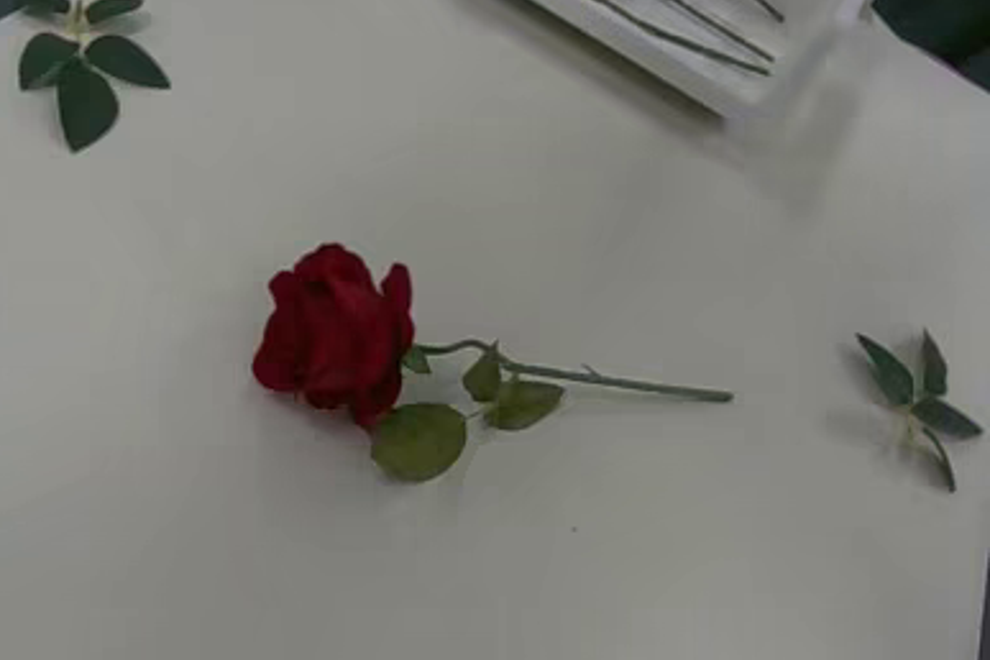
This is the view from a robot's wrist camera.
**Question:** will need to grip the large dark leaf at (88, 106), how wide is it
A rough figure will do.
**Answer:** The large dark leaf at (88, 106) is roughly 36 mm across.

**Question:** Which of the large dark leaf at (88, 106) and the deep red rose at (326, 328) is the camera farther from?
**Answer:** Comparing how far the large dark leaf at (88, 106) and the deep red rose at (326, 328) are from the camera, the farther is the large dark leaf.

**Question:** To grasp the deep red rose at (326, 328), what opening width is needed? A rough figure will do.
**Answer:** Side to side, the width of the deep red rose at (326, 328) is about 71 mm.

